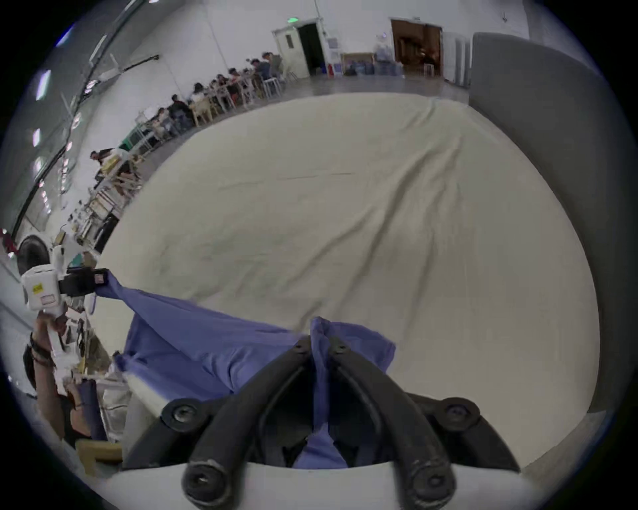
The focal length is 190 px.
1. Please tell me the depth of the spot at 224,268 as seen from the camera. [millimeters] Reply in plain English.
The spot at 224,268 lies at roughly 326 millimeters from the camera.
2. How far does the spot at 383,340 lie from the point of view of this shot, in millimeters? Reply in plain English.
The spot at 383,340 sits 217 millimeters from the camera.
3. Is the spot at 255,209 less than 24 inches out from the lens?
yes
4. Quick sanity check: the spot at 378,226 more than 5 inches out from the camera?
yes
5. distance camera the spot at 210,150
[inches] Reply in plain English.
Seen from the camera, the spot at 210,150 lies at a depth of 28 inches.
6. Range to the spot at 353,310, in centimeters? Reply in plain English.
The distance between the lens and the spot at 353,310 is 25 centimeters.
